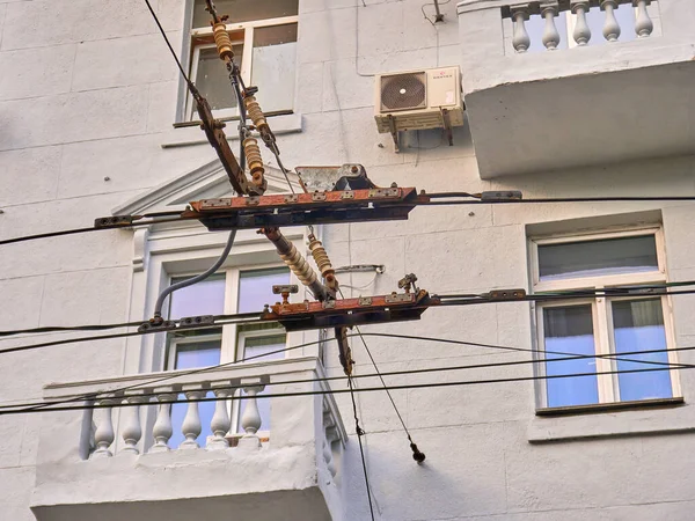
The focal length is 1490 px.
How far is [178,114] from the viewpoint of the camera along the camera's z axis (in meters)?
13.8

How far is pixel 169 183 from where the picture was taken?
13133 millimetres

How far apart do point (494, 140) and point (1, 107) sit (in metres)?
4.93

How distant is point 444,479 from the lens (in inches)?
440

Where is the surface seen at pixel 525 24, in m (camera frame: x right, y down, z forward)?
(1.53, -2.03, 12.82)

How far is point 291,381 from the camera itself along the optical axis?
10.5 metres

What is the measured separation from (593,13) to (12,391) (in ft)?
19.2

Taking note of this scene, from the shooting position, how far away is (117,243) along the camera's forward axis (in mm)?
13008

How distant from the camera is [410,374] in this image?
1177cm

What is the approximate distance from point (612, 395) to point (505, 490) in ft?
3.82

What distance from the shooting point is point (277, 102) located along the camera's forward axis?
1377 centimetres

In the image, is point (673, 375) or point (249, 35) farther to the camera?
point (249, 35)

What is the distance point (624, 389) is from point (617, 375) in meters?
0.12

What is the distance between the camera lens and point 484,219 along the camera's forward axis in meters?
12.4

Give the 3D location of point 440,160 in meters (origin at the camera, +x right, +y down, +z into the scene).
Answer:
(0.81, -0.87, 12.85)

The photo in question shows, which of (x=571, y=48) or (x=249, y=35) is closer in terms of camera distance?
(x=571, y=48)

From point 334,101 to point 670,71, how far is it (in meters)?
3.22

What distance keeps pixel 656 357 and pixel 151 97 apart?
5361 millimetres

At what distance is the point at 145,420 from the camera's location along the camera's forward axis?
11.7m

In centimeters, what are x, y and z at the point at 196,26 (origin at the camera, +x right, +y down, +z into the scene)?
(-147, -228, 1445)
